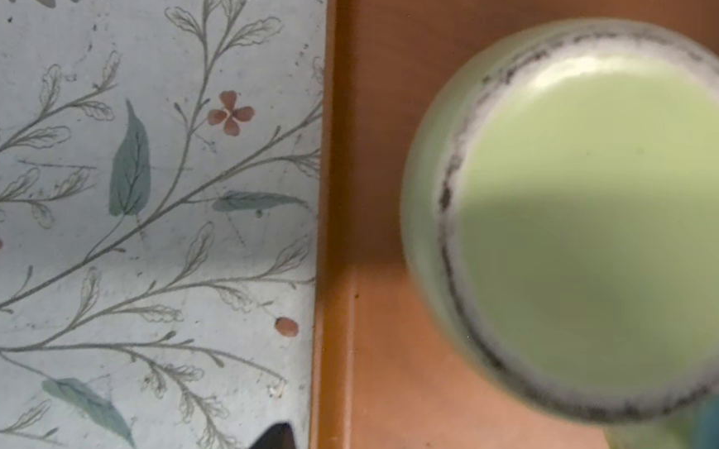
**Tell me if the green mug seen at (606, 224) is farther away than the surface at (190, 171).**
nope

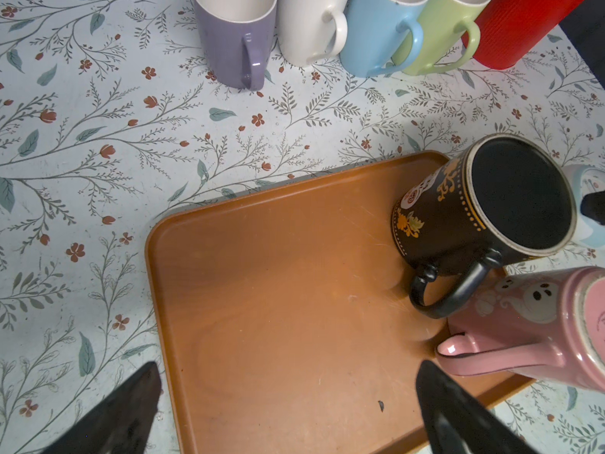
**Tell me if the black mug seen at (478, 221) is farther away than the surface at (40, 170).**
nope

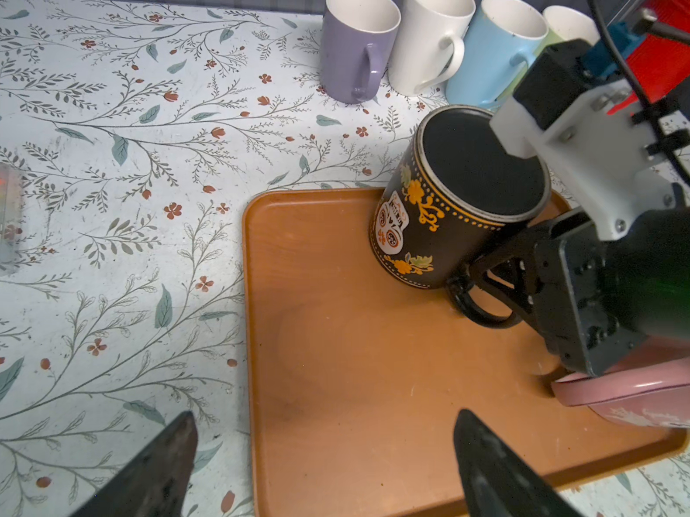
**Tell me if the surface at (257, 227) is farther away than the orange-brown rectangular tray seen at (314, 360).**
yep

